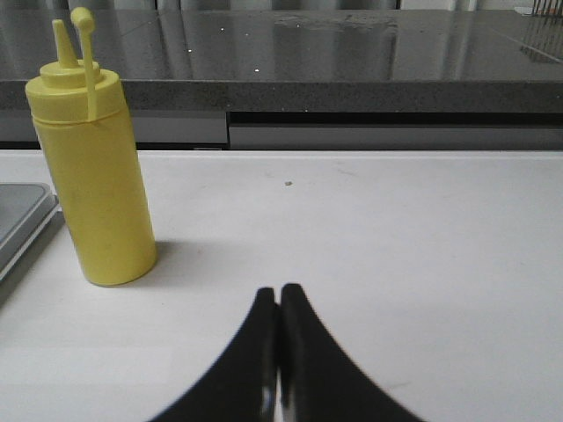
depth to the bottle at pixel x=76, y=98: 0.280 m
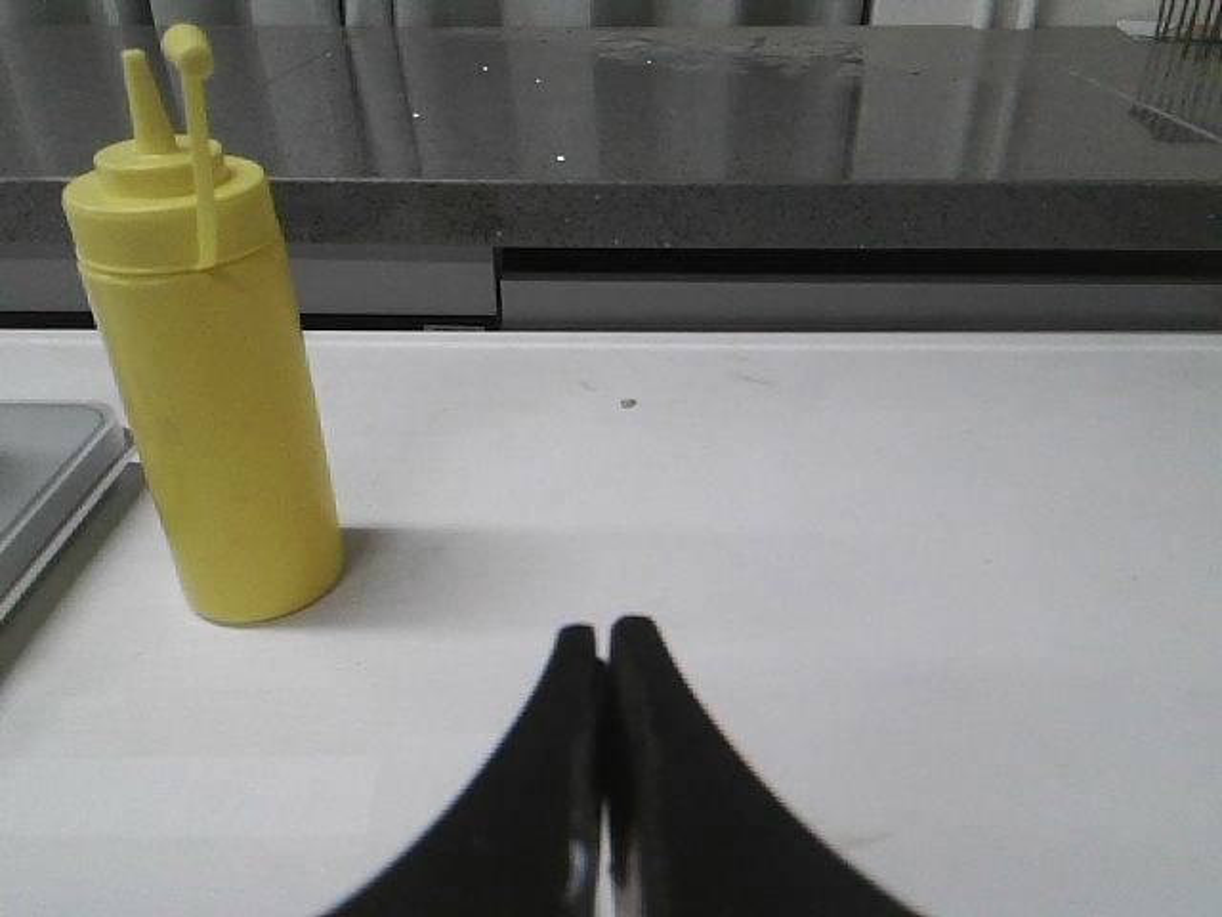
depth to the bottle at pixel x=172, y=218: 0.282 m
